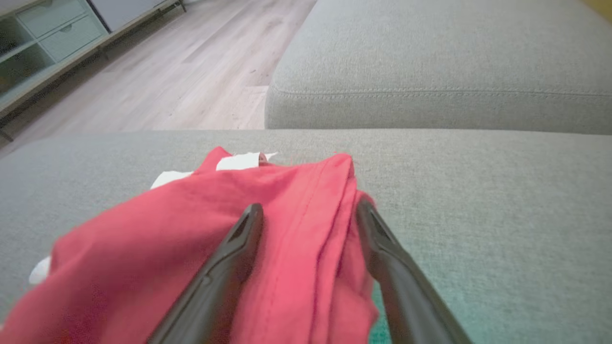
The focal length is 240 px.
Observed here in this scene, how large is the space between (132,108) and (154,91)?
0.487 feet

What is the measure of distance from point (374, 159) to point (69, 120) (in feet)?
5.752

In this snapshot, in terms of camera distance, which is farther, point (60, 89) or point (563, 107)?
point (60, 89)

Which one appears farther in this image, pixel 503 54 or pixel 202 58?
pixel 202 58

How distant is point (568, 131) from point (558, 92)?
0.169 feet

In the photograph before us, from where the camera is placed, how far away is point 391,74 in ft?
1.067

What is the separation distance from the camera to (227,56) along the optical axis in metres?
1.352

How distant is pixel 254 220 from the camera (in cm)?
9.8

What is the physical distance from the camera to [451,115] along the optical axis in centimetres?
31.0

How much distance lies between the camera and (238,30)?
1.602m

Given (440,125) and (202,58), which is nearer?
(440,125)

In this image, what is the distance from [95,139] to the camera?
307 mm

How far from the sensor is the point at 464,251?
0.435 feet

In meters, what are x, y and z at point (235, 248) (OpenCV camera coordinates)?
(-0.025, 0.020, 0.082)

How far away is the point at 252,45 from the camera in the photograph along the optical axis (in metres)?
1.389

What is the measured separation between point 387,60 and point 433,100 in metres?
0.087

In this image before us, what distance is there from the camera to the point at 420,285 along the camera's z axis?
0.223 feet

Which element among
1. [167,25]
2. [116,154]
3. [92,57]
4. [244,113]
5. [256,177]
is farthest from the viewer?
[167,25]

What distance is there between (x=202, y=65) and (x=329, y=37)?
1.227m

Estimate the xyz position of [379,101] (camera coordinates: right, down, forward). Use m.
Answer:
(0.103, -0.126, 0.330)

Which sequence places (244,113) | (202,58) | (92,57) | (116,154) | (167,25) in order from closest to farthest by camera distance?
(116,154)
(244,113)
(202,58)
(92,57)
(167,25)

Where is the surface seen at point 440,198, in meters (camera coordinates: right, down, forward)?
(0.090, 0.005, 0.157)

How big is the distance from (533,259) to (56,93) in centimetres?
249.4
